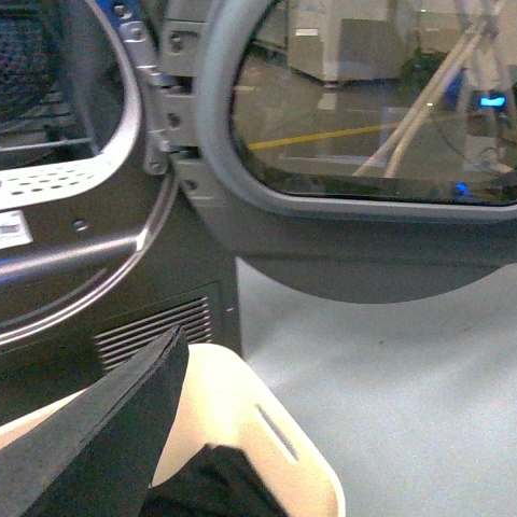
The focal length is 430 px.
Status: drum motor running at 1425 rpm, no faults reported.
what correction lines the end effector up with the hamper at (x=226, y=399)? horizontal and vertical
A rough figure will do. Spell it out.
one hundred seventeen millimetres left; three hundred twenty-three millimetres down
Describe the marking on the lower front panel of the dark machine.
It has a vent made of a row of thin parallel slats.
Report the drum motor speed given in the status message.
The drum motor speed is 1425 rpm.
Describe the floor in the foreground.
The floor is smooth and grey.
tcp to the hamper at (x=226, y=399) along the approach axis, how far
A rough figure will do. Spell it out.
two hundred eighty millimetres
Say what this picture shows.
A dark front-loading machine stands with its round glass door open, above a cream basket with a black item in it on a grey floor.
